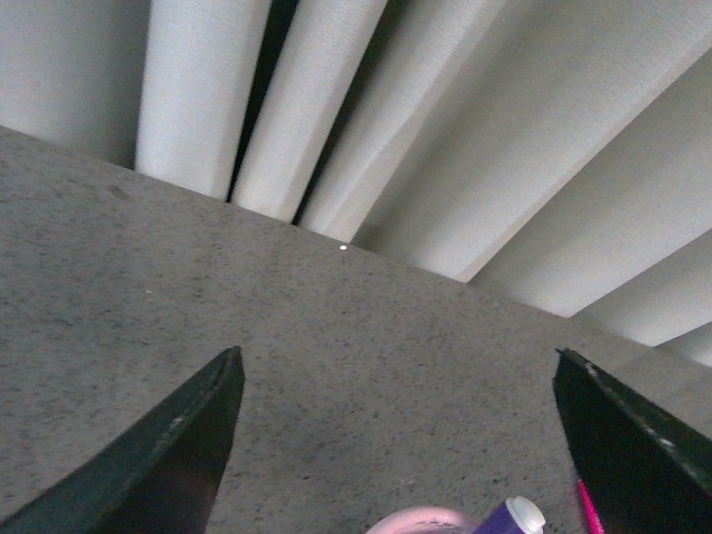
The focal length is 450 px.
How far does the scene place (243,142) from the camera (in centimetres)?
34.2

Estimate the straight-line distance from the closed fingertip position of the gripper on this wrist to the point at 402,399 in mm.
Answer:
216

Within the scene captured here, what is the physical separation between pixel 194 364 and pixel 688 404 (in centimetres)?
49.8

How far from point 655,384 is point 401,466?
342 millimetres

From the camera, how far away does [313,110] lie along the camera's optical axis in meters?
0.294

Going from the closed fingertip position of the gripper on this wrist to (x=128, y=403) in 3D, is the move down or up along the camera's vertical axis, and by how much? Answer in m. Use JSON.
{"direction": "down", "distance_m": 0.047}

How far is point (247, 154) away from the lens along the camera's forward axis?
33.7cm

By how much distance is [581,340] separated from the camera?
1.480ft

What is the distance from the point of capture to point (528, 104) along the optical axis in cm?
31.2

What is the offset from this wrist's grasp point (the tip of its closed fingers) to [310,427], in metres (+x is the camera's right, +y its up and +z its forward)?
(-0.036, -0.071, 0.163)

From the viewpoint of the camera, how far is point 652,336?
496 mm

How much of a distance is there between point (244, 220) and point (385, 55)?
16.1 cm

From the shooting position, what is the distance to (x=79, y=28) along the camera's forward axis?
0.900 feet

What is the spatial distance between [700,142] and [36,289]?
44.9 centimetres

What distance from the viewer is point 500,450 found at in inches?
12.34

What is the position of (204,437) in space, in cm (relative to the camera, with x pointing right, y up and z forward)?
(-2.7, -2.9, 7.8)

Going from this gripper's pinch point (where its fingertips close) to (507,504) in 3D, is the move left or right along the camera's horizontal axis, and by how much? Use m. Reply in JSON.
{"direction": "right", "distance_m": 0.046}

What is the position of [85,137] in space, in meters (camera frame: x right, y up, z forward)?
(-0.205, 0.103, 0.334)

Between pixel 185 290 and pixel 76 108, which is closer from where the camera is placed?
pixel 185 290

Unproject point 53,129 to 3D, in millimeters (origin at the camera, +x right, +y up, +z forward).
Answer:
(-219, 104, 319)

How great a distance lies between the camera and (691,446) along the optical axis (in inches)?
2.65

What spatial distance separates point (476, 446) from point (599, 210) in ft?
0.752

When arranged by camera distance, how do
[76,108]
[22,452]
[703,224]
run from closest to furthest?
[22,452], [76,108], [703,224]

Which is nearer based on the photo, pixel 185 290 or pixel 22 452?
pixel 22 452

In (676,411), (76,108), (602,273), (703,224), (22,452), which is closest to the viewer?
(22,452)

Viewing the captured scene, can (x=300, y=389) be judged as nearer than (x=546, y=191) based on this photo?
Yes

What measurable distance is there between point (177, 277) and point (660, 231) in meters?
0.377
